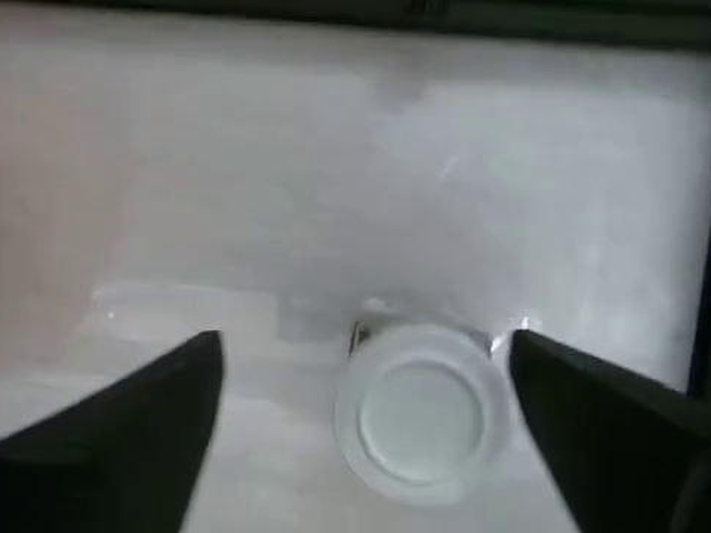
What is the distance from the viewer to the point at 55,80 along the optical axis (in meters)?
0.23

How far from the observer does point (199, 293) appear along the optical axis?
0.23 metres

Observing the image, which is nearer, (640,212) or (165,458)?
(165,458)

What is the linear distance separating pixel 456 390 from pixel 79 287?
0.657 ft

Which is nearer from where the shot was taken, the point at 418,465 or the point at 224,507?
the point at 418,465

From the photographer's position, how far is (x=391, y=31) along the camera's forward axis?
228mm

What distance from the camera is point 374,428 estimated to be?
0.421 feet

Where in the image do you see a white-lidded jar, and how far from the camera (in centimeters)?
(419, 422), 12.9 centimeters

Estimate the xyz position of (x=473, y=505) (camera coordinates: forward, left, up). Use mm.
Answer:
(229, -55, -113)

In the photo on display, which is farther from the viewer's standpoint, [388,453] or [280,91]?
[280,91]

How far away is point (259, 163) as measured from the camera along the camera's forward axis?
23.1 cm

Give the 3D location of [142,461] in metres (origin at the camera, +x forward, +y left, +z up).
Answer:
(0.067, 0.031, -0.028)

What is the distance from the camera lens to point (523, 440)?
22.9 cm

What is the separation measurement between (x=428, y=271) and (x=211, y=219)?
0.11 m

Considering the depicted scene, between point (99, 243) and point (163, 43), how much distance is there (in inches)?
4.14

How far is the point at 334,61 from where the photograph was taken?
230 millimetres

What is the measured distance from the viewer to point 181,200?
0.23 metres

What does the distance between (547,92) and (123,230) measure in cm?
21.5
